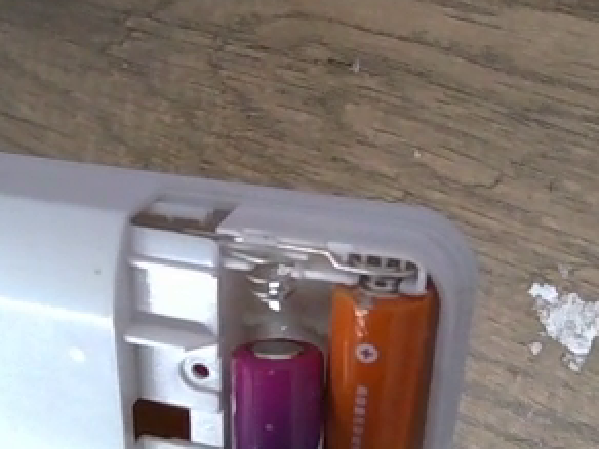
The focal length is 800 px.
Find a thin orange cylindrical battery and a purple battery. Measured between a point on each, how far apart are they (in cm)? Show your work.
Thin orange cylindrical battery: at (380, 345), depth ≈ 8.1 cm
Purple battery: at (275, 372), depth ≈ 8.2 cm
Offset in the image plane ≈ 1.1 cm
Depth offset = 8.2 − 8.1 = 0.1 cm
Straight-line distance = √(offset in the image plane² + depth offset²) = √(1.1² + 0.1²) = 1.1 cm
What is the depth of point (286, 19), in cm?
22.2
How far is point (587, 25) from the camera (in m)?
0.184
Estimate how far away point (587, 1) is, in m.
0.183
